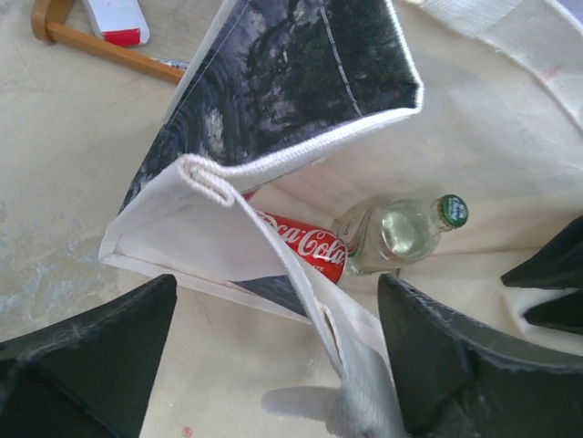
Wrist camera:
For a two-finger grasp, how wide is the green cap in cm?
2.3 cm
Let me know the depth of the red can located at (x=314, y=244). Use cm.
33.7 cm
